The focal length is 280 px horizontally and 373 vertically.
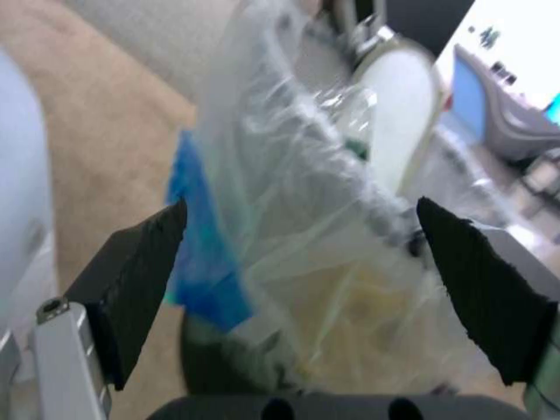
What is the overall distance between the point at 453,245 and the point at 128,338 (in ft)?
0.360

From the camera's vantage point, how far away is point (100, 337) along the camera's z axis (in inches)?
2.81

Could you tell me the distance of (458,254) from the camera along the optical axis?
9.9cm

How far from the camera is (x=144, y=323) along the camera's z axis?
0.088 m

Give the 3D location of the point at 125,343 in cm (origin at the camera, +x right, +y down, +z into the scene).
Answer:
(-4.2, 2.8, 7.7)

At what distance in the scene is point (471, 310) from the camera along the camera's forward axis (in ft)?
0.308

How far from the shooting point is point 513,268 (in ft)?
0.260

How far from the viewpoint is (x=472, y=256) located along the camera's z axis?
9.3cm

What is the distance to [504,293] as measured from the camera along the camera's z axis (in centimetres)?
8.1

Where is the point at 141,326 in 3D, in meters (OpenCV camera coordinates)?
(-0.043, 0.027, 0.086)

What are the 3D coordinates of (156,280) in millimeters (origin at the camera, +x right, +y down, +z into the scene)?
(-43, 18, 97)

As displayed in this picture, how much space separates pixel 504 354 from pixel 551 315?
0.63 inches

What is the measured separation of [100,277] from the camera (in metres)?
0.075

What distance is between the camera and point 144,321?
88 millimetres
